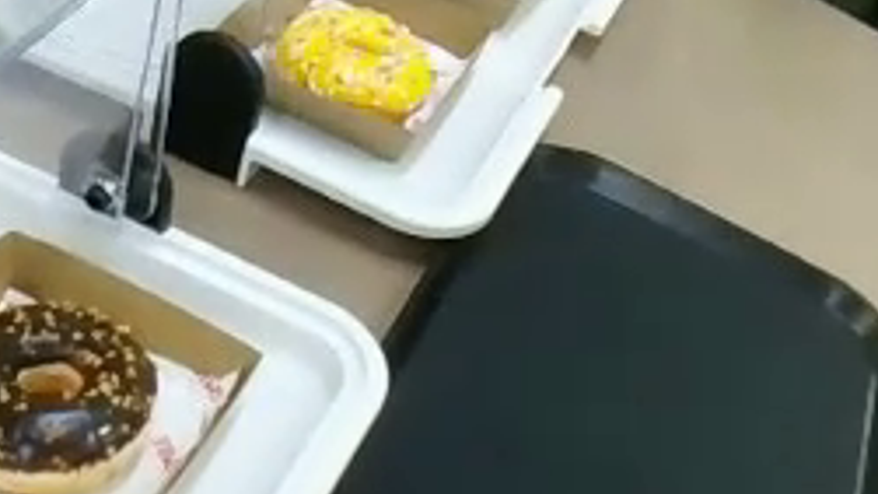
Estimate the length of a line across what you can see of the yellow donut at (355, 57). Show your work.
True size ≈ 8.8 cm
Opposite edges: (285, 32), (431, 81)
Size in the image = √((431 − 285)² + (81 − 32)²) = 154 px
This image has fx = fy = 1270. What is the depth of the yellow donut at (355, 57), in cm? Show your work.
Depth = focal length × true size ÷ size in the image = 1270 × 8.8 ÷ 154 = 72.6 cm
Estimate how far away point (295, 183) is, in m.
0.67
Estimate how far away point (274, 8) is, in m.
0.73
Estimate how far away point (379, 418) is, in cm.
57.3
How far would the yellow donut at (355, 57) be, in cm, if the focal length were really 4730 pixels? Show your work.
Depth = focal length × true size ÷ size in the image = 4730 × 8.8 ÷ 154 = 270.3 cm
